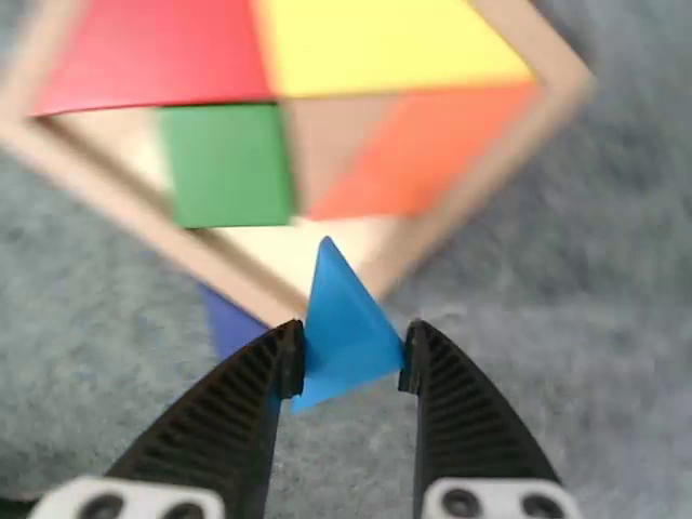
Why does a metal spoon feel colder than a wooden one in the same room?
Metal conducts heat away from your hand faster than wood does, even though both are at the same temperature.
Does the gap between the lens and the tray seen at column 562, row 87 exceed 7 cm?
yes
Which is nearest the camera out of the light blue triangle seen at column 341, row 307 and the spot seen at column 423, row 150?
the light blue triangle
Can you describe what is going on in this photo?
A black two-fingered gripper is holding a piece above a mottled grey surface. Nearby is a wooden tray with several colourful shapes in it and some empty space. Parts of the picture are blurry.
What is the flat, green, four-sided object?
It looks like a puzzle piece, probably from a tangram set.
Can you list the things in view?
There is a wooden tray, red, yellow, green, orange, light blue and dark blue pieces, a black gripper and a mottled grey surface.
